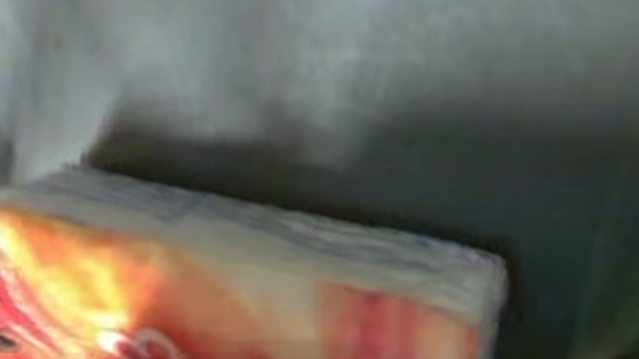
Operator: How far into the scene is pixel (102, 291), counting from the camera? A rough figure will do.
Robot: 0.09 metres.
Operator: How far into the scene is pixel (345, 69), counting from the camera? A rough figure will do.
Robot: 0.09 metres.
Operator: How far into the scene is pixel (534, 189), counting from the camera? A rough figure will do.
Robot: 0.09 metres.
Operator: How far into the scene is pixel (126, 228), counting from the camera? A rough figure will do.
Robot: 0.09 metres.
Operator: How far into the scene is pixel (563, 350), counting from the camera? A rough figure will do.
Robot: 0.09 metres.
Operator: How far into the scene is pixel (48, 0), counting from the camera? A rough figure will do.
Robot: 0.11 metres.
